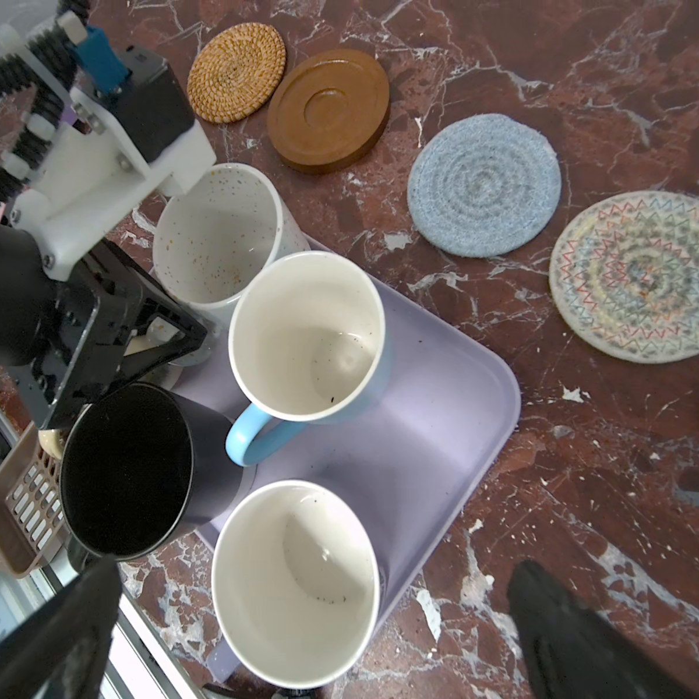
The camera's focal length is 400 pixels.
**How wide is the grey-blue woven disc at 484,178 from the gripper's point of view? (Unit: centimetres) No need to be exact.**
approx. 11 cm

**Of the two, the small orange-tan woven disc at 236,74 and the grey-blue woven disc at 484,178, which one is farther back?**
the small orange-tan woven disc

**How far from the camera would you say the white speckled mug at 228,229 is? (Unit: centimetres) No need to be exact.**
approx. 28 cm

